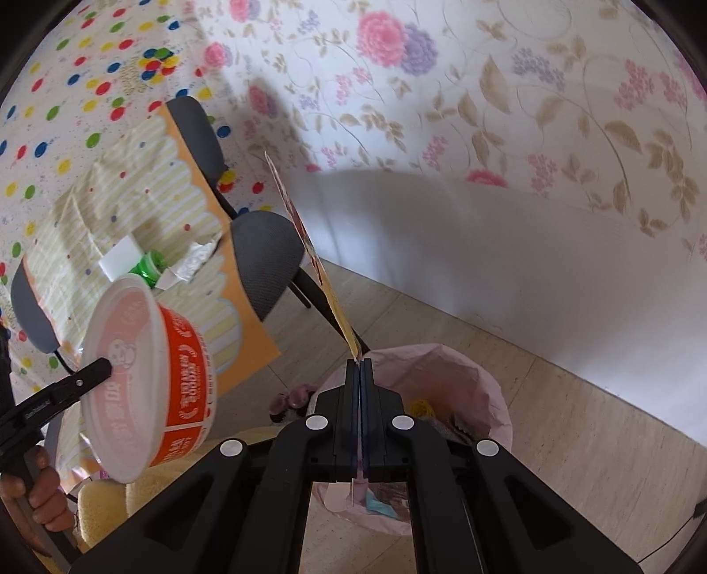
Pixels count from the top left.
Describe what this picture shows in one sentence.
A black gripper holds a thin, flat item above a pink-lined bin, while a second gripper on the left holds a red and white tub near a table with a scalloped-pattern cloth, dark chairs and a flowered wall.
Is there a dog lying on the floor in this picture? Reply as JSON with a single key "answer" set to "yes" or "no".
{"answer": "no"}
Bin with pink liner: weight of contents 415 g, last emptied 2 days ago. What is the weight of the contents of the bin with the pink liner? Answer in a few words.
415 g
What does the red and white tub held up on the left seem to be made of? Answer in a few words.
Plastic or coated paper
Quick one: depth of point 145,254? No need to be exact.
0.45 metres.
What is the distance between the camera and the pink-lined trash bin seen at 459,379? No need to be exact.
0.35 metres.
